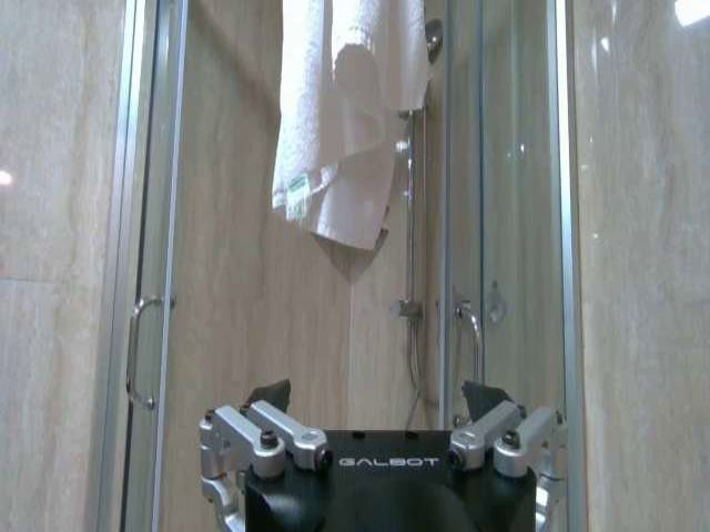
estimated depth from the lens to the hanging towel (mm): 492
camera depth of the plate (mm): No plate in this image.
